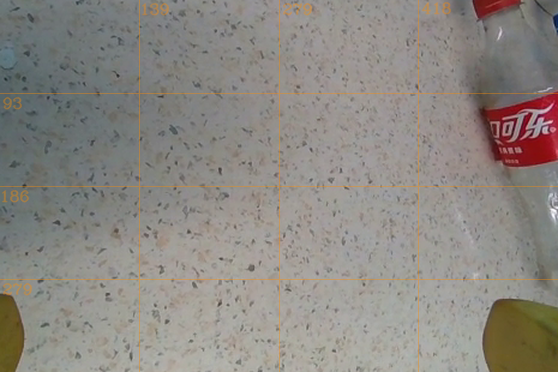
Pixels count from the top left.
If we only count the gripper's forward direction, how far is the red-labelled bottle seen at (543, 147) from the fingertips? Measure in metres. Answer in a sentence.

To be level with the red-labelled bottle seen at (543, 147), the gripper must still advance 0.222 m.

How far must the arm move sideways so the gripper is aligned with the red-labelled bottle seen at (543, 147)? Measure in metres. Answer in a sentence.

The side-to-side move that centers the gripper on the red-labelled bottle seen at (543, 147) is 0.200 m to the right.

